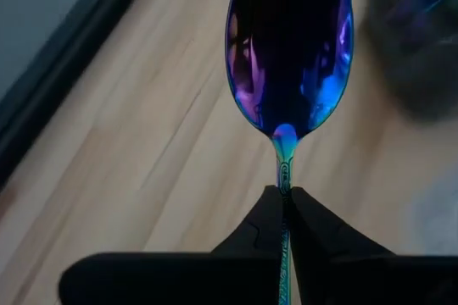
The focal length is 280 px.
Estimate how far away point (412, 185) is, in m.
0.203
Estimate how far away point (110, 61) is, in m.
0.234
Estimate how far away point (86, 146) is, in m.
0.212
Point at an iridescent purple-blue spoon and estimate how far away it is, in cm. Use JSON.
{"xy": [288, 63], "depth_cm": 9.2}
